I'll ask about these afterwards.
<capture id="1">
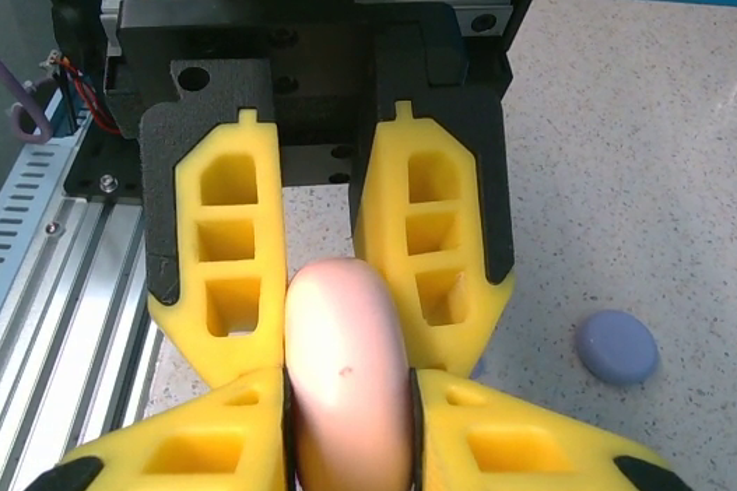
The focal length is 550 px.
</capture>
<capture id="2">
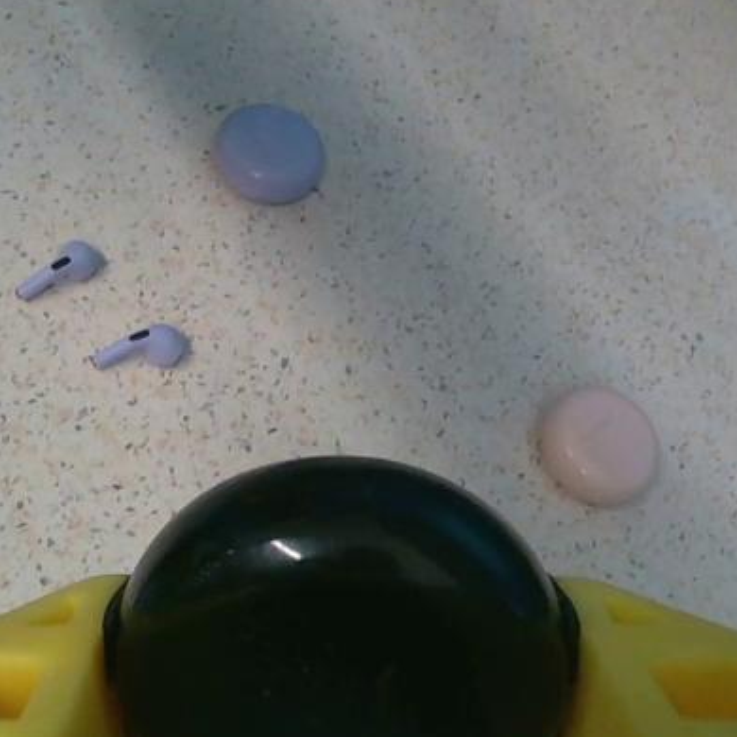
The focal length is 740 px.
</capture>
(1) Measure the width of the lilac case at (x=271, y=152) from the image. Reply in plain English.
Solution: Around 4.8 cm, I'd say.
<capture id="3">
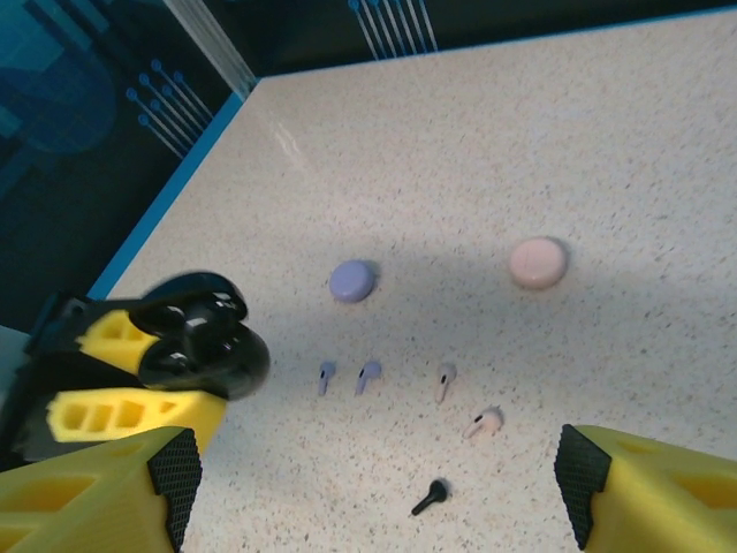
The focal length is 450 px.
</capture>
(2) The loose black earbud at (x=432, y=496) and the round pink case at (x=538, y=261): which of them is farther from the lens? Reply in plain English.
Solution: The round pink case, it's more distant.
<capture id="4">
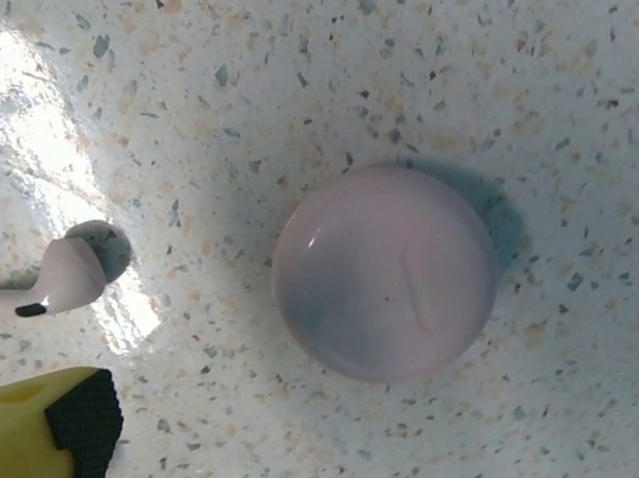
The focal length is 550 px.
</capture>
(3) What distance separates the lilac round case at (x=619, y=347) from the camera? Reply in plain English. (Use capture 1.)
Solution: It's about 35.0 cm away.
